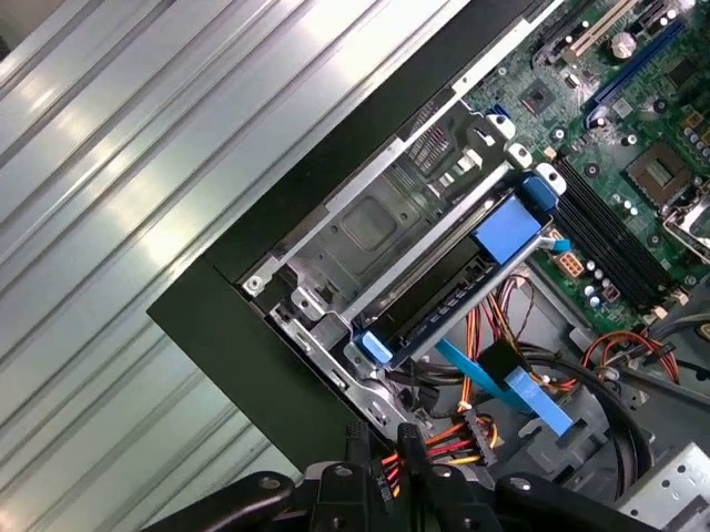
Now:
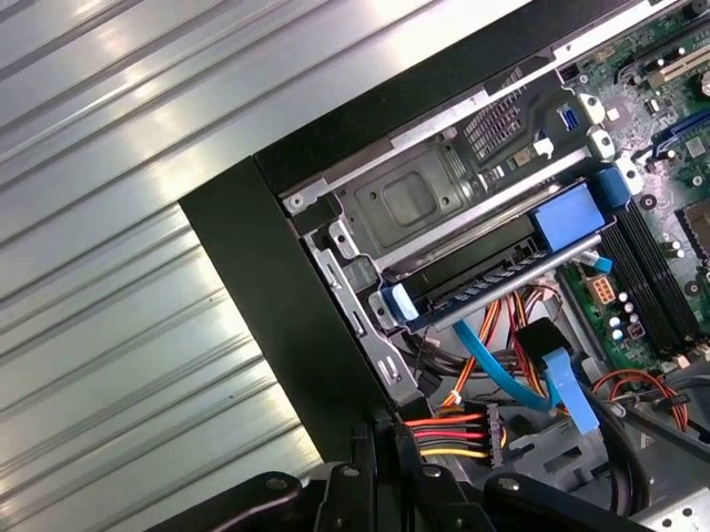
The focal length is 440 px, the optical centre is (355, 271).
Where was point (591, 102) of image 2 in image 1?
[500, 121]
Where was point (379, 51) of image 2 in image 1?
[306, 91]
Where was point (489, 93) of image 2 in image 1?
[404, 139]
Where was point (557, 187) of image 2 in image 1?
[491, 202]
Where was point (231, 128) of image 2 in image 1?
[185, 199]
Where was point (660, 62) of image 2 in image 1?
[568, 39]
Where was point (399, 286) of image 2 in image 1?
[368, 333]
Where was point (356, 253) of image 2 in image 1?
[322, 313]
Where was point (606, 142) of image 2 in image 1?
[523, 153]
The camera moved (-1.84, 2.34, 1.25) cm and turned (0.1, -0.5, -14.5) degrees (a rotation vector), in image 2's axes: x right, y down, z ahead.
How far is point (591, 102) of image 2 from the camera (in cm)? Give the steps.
In image 1: (500, 121)
Lens distortion: small
With the camera's turn undone = (500, 121) rotated by (-0.1, 0.5, 14.5) degrees = (537, 163)
Parallax in y = 163 - 102 = 61 px
Pixels from centre = 163 - 271 = -108 px
Depth = (focal length * move down - pixels from centre * move ahead) / parallax = (440 * 2.34 - (-108) * 1.25) / 61 = (1029.6 - (-135)) / 61 = 1164.6 / 61 = 19.1 cm
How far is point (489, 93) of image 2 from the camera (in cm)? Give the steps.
In image 1: (404, 139)
Lens distortion: small
With the camera's turn undone = (404, 139) rotated by (-0.1, 0.5, 14.5) degrees = (439, 157)
Parallax in y = 157 - 93 = 64 px
Pixels from centre = 157 - 271 = -114 px
Depth = (focal length * move down - pixels from centre * move ahead) / parallax = (440 * 2.34 - (-114) * 1.25) / 64 = (1029.6 - (-142.5)) / 64 = 1172.1 / 64 = 18.3 cm
